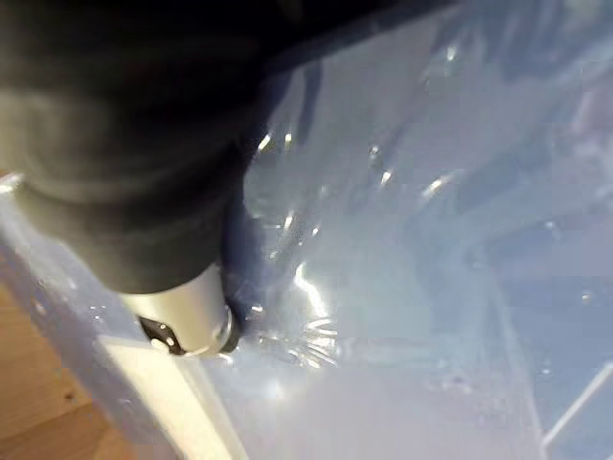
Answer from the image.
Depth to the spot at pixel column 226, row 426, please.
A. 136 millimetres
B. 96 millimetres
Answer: A
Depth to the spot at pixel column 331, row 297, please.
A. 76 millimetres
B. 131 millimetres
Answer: A
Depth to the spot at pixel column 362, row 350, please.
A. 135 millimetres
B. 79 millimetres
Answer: B
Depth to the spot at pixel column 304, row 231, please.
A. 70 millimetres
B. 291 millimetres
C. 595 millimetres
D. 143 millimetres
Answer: A
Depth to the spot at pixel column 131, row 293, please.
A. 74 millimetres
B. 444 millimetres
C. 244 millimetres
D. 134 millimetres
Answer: A
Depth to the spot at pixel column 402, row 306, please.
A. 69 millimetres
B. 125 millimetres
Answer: A
